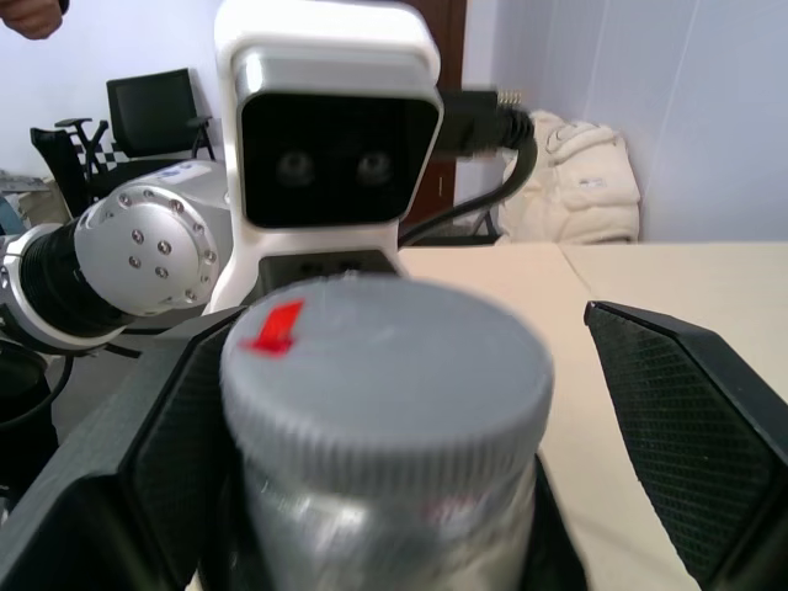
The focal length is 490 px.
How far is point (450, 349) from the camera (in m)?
0.07
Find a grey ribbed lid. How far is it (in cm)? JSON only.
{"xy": [420, 378], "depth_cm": 6.7}
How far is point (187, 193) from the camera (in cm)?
20.2
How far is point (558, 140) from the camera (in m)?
1.10
